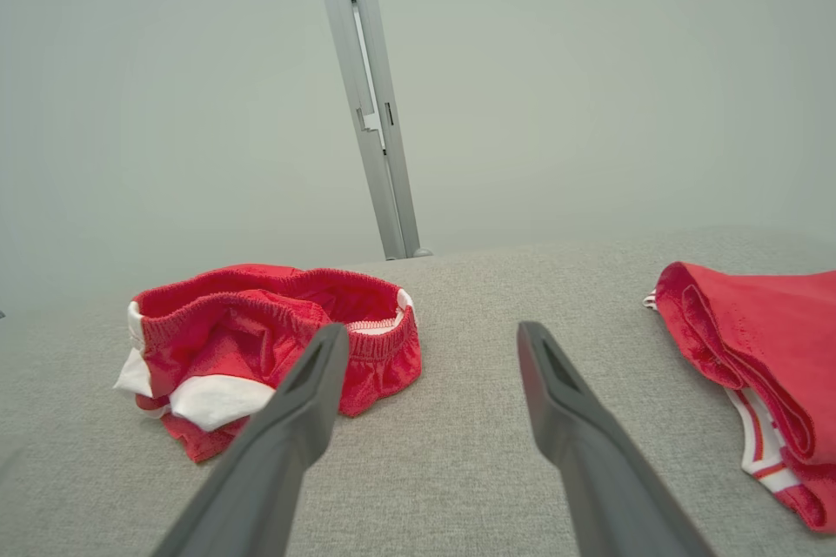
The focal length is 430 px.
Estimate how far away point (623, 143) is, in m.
0.687
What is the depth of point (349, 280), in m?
0.318
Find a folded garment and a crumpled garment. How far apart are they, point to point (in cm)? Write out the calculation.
Folded garment: at (833, 365), depth: about 21.4 cm
Crumpled garment: at (269, 338), depth: about 25.9 cm
Gap in the image plane: about 30.4 cm
Depth gap = 25.9 - 21.4 = 4.5 cm
Straight-line distance = sqrt(gap in the image plane^2 + depth gap^2) = sqrt(30.4^2 + 4.5^2) = 30.7 cm
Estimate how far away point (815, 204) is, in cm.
69.5
